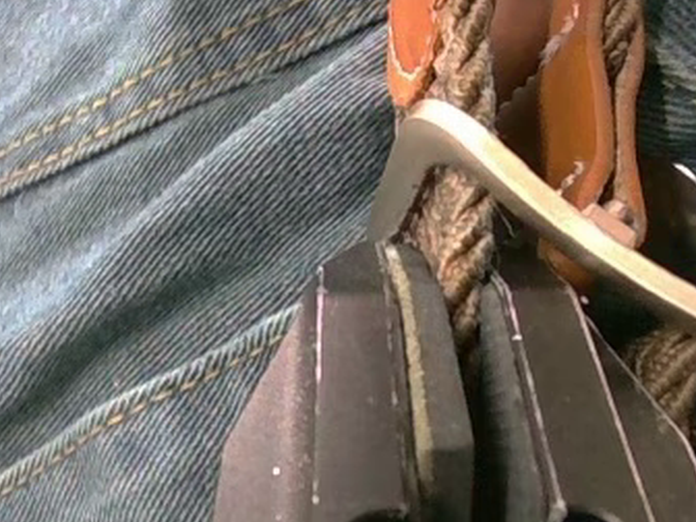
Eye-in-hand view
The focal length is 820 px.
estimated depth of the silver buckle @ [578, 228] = 0.076 metres.
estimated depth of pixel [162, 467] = 0.121 metres.
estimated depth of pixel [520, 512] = 0.061 metres.
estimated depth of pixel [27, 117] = 0.168 metres.
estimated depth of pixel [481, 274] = 0.077 metres.
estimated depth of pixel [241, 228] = 0.130 metres.
